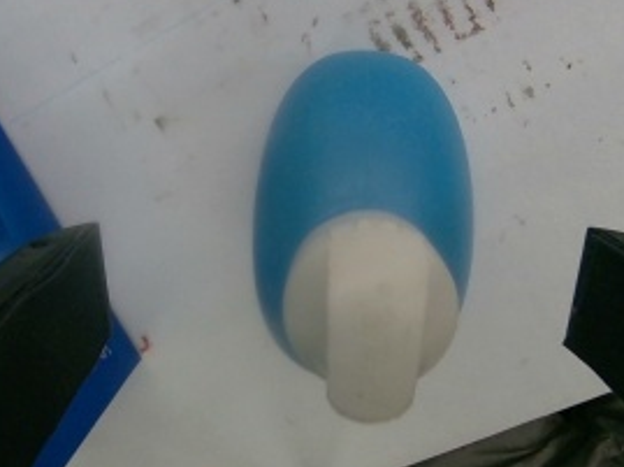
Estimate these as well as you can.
Q1. What's the minimum gripper opening that fits around the white cap seen at (372,298) in centimeters? Roughly is fine. Format: JSON
A1. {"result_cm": 3}

